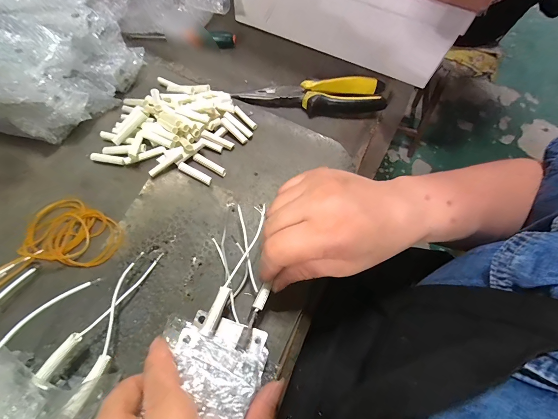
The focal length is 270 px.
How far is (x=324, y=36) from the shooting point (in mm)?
367

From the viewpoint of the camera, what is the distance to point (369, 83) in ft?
1.110

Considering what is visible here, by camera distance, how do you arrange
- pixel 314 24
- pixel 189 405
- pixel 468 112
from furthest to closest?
pixel 468 112 → pixel 314 24 → pixel 189 405

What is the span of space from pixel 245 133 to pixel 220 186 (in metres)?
0.072

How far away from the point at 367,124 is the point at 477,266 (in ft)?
0.675

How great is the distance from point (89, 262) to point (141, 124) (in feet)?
0.502

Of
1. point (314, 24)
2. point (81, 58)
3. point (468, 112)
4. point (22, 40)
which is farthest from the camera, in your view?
point (468, 112)

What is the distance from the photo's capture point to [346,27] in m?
0.345

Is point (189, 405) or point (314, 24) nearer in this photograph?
point (189, 405)

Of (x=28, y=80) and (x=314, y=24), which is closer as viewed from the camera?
(x=28, y=80)

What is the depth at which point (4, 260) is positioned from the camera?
237 mm

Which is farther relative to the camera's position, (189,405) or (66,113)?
(66,113)

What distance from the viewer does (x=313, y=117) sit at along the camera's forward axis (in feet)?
1.093

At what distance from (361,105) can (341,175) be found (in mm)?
171

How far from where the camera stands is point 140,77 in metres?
0.350

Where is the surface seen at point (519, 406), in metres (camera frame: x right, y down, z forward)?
(0.110, 0.089, 0.125)

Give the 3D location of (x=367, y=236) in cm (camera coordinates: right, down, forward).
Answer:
(5.6, 1.7, 17.3)

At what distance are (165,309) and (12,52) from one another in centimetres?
27.3

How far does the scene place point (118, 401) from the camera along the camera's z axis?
14.9 centimetres

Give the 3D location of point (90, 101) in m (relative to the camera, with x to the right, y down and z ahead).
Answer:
(-0.207, -0.119, 0.299)

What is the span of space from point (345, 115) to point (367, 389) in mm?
282

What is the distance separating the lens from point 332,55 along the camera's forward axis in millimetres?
387

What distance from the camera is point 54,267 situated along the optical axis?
0.804 feet
